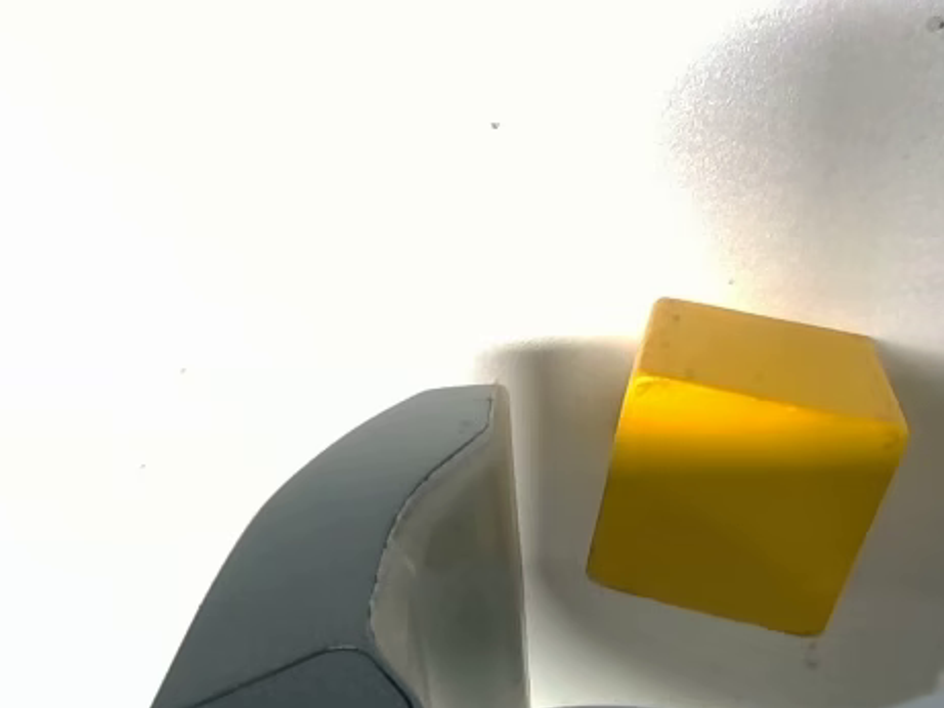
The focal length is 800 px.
object width the yellow cube near (762, 426)	4 centimeters
